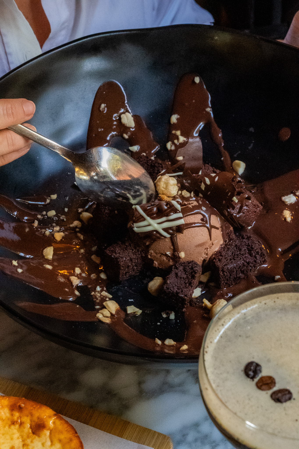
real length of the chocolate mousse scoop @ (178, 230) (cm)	6.7
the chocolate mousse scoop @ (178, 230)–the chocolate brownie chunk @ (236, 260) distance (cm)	4.4
